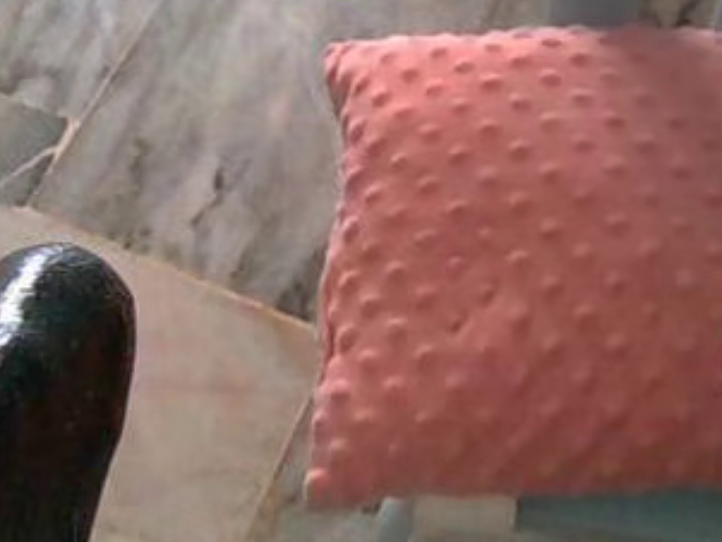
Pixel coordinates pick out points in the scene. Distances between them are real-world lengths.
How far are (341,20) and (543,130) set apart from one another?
1.746ft

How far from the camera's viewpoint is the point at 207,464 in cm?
79.5

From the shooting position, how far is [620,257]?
0.427m

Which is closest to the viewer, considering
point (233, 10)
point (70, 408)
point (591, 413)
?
point (70, 408)

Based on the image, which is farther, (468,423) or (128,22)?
(128,22)

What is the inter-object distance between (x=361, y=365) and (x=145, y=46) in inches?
23.98

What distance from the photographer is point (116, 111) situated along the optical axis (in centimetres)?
93.0

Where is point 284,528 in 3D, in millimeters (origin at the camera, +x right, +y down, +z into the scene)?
(-60, 201, 771)

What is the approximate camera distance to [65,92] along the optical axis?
37.13 inches

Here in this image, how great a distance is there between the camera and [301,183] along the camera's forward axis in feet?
2.905

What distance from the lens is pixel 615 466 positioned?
419 mm

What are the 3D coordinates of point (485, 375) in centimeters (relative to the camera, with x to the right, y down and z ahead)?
(5.4, 4.5, 42.6)

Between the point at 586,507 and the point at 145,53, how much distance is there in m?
0.668

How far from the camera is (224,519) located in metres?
0.777

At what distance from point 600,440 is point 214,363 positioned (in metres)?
0.467

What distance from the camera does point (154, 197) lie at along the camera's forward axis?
892 mm

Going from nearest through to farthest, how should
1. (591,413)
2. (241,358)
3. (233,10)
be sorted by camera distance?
(591,413), (241,358), (233,10)

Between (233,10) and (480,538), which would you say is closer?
(480,538)

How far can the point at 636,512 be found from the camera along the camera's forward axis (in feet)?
1.515

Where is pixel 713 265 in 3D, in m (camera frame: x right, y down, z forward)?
(0.152, -0.002, 0.420)

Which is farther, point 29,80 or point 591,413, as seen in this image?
point 29,80

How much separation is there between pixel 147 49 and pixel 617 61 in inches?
23.44

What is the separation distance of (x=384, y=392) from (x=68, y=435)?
35.8 cm
